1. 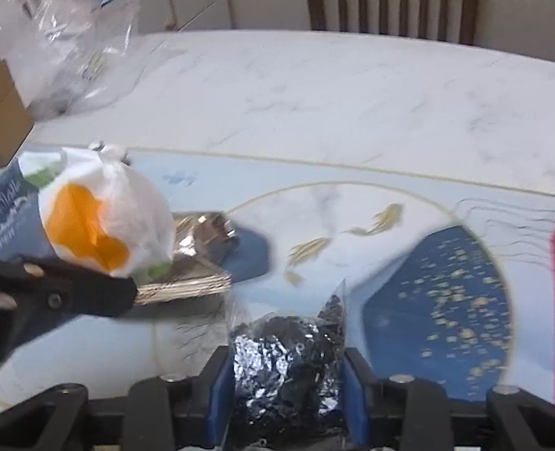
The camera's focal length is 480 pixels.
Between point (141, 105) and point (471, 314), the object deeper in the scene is point (141, 105).
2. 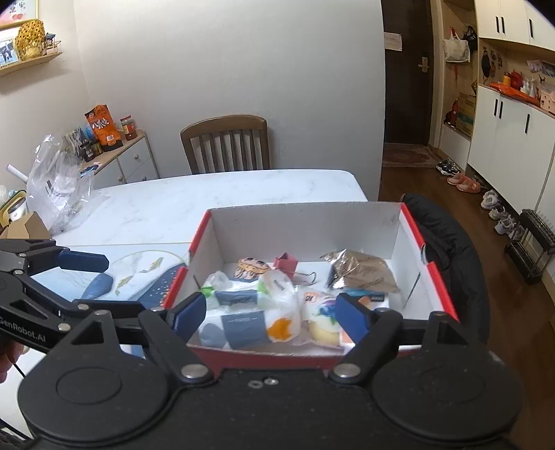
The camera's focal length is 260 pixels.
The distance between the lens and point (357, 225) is 0.350 meters.
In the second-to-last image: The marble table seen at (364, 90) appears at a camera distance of 0.515 meters.
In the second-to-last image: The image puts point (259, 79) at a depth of 0.560 meters.
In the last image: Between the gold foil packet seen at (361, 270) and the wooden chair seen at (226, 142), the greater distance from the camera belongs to the wooden chair.
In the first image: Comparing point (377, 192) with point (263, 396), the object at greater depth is point (377, 192).
